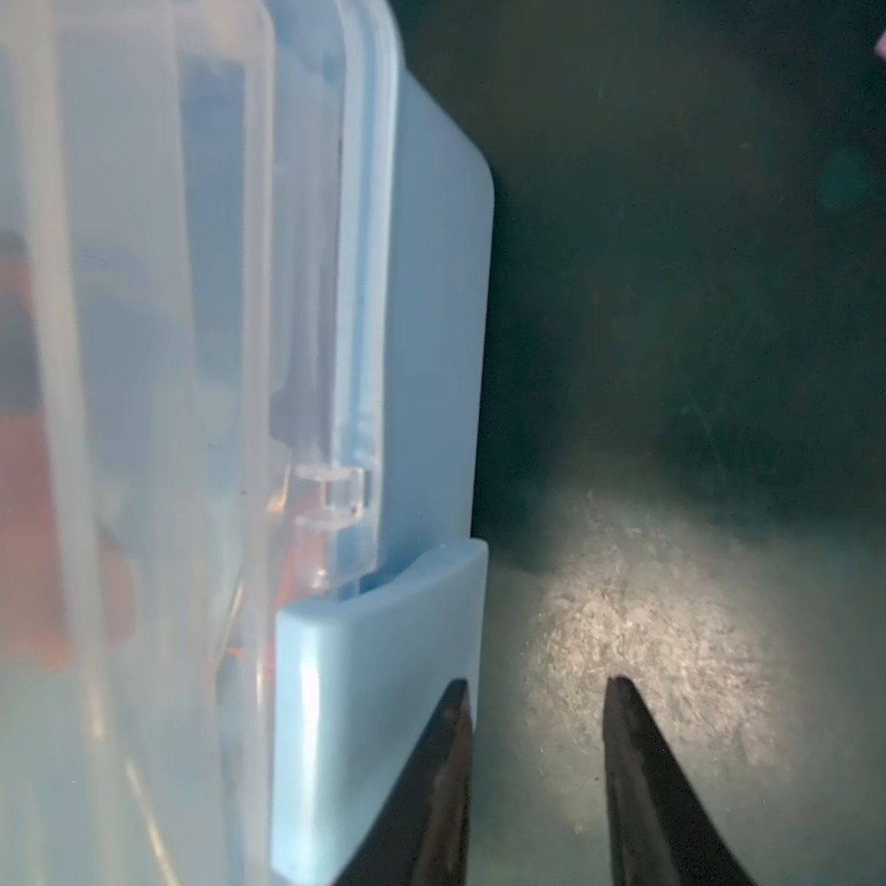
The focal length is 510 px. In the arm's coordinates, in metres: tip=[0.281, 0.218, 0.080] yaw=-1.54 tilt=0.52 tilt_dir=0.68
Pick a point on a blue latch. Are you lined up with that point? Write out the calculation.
Blue latch: pixel (369, 687)
Spot straight below the gripper: (593, 587)
Error right in the image ≈ -0.022 m
Error up in the image ≈ 0.010 m (measured parallel to the ground, though from here the point appears below the landing spot)
Image right, in the arm's axes = (cos(yaw), sin(yaw)) = (cos(-1.54), sin(-1.54)) = (0.031, -1.000)
Image up, in the arm's axes = (-sin(yaw), cos(yaw)) = (1.000, 0.031)
Move = error right · image right + error up · image up = -0.022 · (0.031, -1.000) + 0.010 · (1.000, 0.031) = (0.009, 0.022) m
Target = tip + move = (0.281, 0.218) + (0.009, 0.022) = (0.290, 0.240) m
Length of the move = √(0.009² + 0.022²) = 0.024 m
Lined up (within 0.02 m)? 0.024 ≥ 0.02, so no
